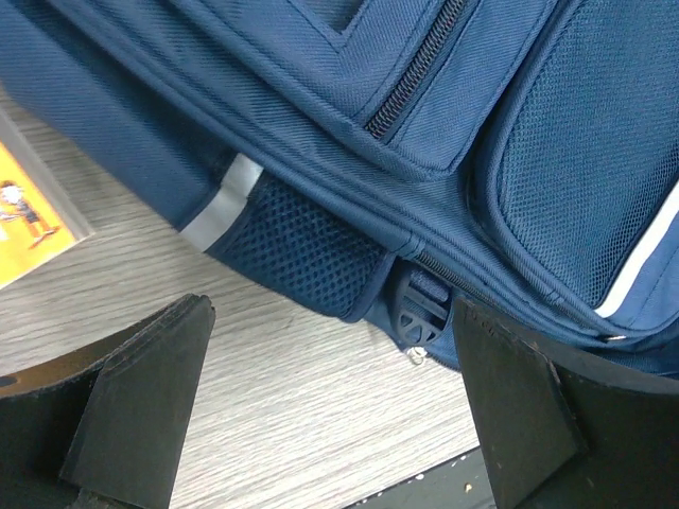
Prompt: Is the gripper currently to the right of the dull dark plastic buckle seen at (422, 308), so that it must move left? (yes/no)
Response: no

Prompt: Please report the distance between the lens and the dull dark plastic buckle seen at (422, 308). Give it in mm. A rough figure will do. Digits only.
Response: 175

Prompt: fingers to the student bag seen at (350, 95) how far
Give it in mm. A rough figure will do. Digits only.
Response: 72

